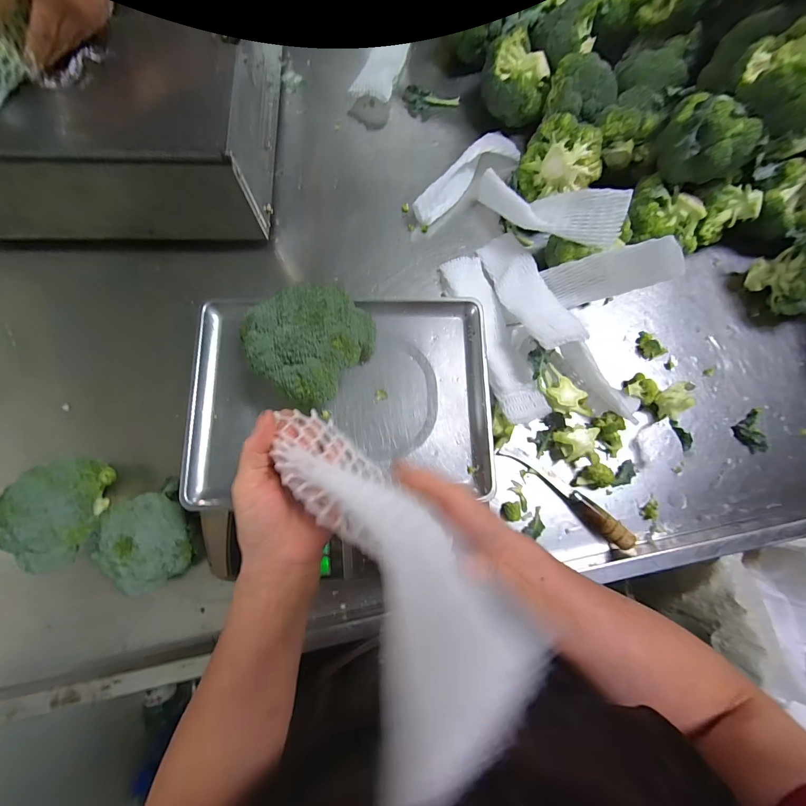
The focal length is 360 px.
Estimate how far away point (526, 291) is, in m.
0.514
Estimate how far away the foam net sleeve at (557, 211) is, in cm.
52.1
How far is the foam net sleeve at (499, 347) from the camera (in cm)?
53.5
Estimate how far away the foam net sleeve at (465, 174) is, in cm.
59.2
